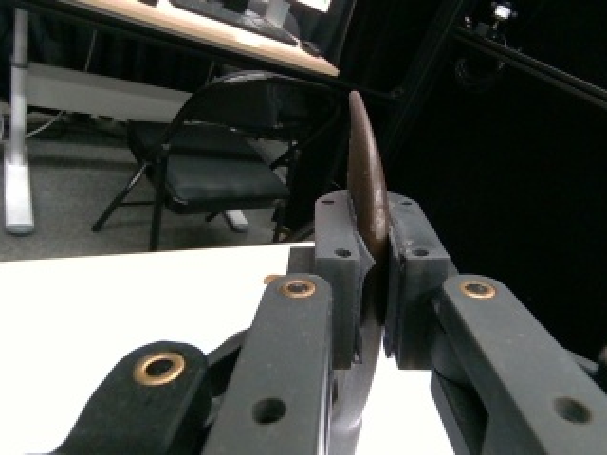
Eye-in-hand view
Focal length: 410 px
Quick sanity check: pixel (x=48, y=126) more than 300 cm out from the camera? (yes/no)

No.

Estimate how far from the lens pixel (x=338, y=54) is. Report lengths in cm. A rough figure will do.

Approx. 142 cm.

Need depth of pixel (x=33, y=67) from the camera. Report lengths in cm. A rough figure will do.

Approx. 137 cm.

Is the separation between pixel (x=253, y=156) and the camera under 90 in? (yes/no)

Yes.

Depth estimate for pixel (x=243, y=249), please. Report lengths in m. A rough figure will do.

Approx. 0.59 m.

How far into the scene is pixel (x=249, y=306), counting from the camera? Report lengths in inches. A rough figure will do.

Approx. 19 in.

